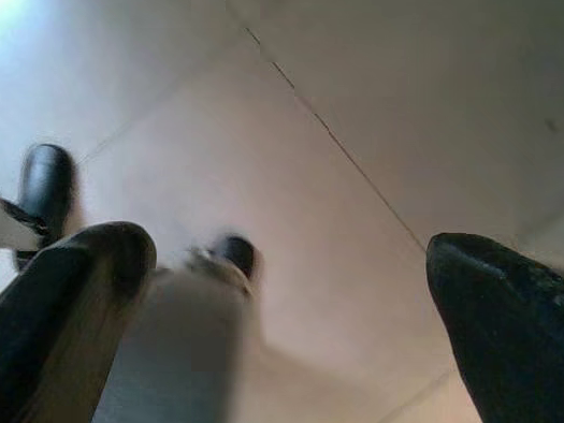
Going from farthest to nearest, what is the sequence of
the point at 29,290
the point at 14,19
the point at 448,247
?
the point at 14,19
the point at 448,247
the point at 29,290

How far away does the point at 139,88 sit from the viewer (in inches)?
23.88

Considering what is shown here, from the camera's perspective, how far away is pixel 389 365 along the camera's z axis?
640 mm

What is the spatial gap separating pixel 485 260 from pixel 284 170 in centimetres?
53.8

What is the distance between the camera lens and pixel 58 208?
59.6 centimetres

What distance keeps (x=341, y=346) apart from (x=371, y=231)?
17.3 cm

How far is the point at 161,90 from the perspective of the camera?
1.991ft

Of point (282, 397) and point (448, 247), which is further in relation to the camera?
point (282, 397)

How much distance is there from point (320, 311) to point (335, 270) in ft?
0.21

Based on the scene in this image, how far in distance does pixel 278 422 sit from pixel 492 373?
2.080 feet

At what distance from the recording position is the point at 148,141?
0.61 meters

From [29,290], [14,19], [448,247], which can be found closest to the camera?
[29,290]

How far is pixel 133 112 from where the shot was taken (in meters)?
0.61

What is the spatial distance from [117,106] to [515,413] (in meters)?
0.63

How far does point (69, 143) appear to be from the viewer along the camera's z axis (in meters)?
0.60

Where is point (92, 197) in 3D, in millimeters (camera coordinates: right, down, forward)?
(-269, -21, 607)

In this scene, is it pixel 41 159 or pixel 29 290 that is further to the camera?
pixel 41 159

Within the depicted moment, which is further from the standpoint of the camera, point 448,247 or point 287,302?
point 287,302

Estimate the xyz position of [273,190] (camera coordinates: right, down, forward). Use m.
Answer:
(-0.012, -0.029, 0.610)

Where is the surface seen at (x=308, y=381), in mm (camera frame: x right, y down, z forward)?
(39, 248, 637)

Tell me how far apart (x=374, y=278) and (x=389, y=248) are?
4.8 centimetres

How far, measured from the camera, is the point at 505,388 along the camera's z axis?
7.3cm

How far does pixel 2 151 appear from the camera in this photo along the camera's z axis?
606 millimetres
